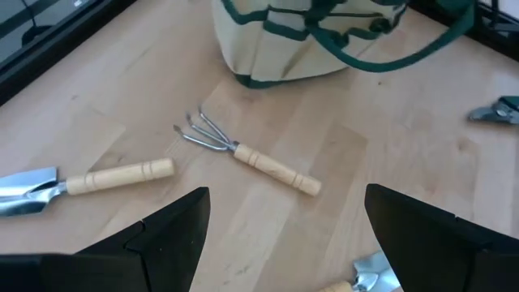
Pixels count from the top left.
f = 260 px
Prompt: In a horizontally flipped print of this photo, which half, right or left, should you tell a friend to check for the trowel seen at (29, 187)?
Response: right

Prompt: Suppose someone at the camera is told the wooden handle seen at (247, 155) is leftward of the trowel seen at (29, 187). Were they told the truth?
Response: no

